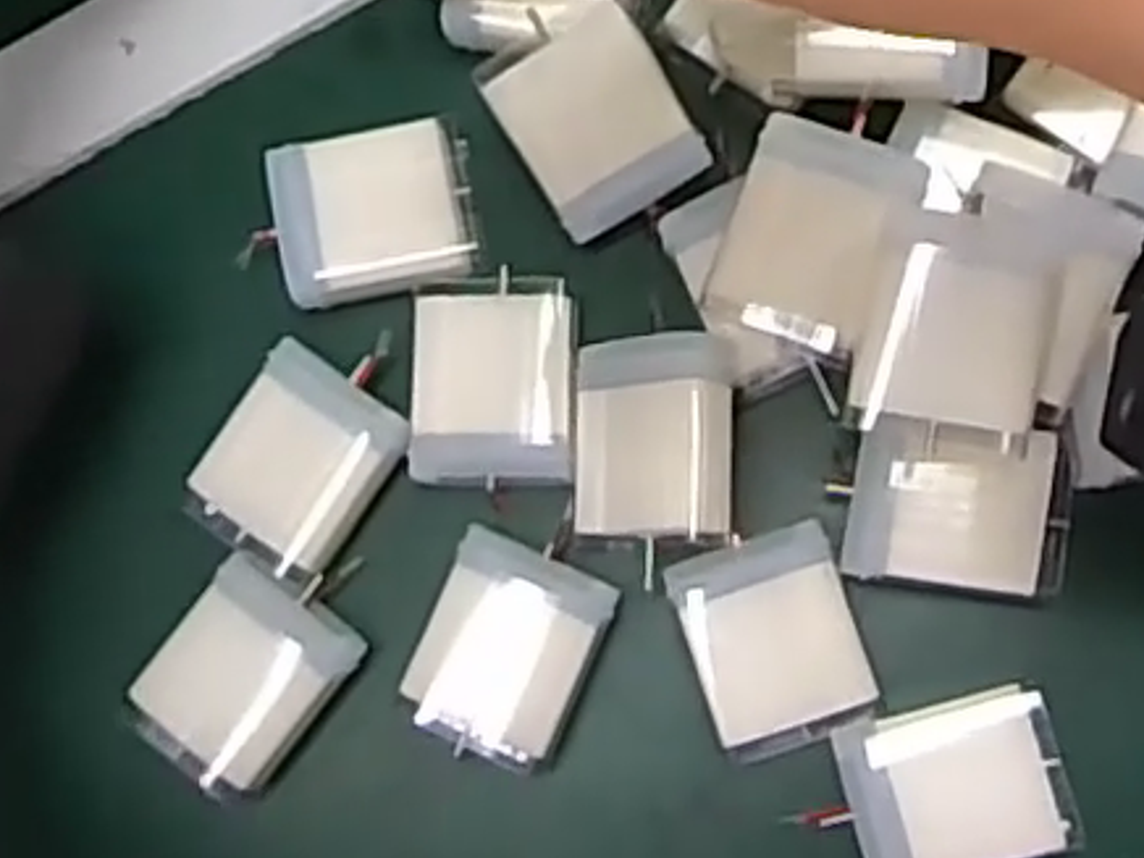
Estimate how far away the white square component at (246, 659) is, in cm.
38.9
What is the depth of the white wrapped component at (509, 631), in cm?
38.2
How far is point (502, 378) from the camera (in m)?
0.386
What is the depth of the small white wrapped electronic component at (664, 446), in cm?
37.7
